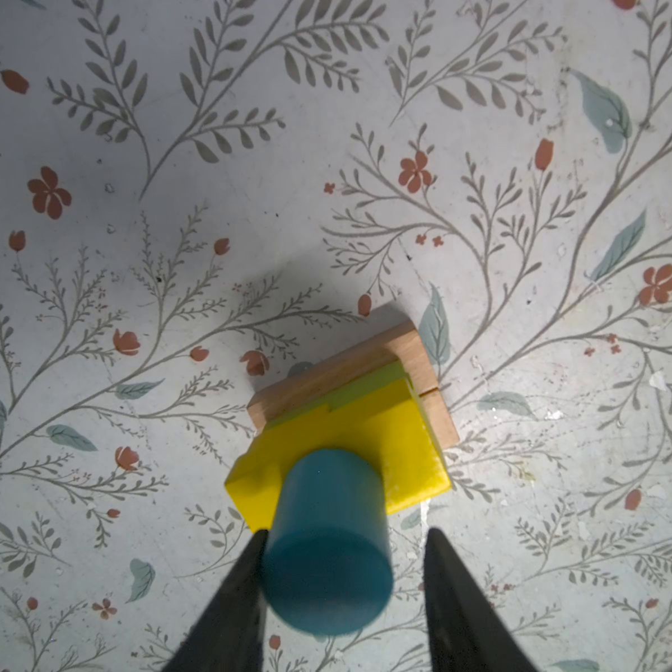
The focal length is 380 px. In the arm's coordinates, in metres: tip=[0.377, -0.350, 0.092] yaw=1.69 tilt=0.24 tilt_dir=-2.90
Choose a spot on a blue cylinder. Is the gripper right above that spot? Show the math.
Blue cylinder: at (325, 572)
Where the gripper would land: (342, 555)
Error right in the image ≈ -0.004 m
Error up in the image ≈ 0.007 m (measured in the arm's xy plane; from this camera angle, the point appears below the landing spot)
Image right, in the arm's axes = (cos(yaw), sin(yaw)) = (cos(1.69), sin(1.69)) = (-0.119, 0.993)
Image up, in the arm's axes = (-sin(yaw), cos(yaw)) = (-0.993, -0.119)
Move = error right × image right + error up × image up = -0.004 × (-0.119, 0.993) + 0.007 × (-0.993, -0.119) = (-0.006, -0.005) m
Goal = tip + move = (0.377, -0.350) + (-0.006, -0.005) = (0.371, -0.355) m
Length of the move = √((-0.006)² + (-0.005)²) = 0.008 m
Lined up (within 0.02 m)? 0.008 < 0.02, so yes
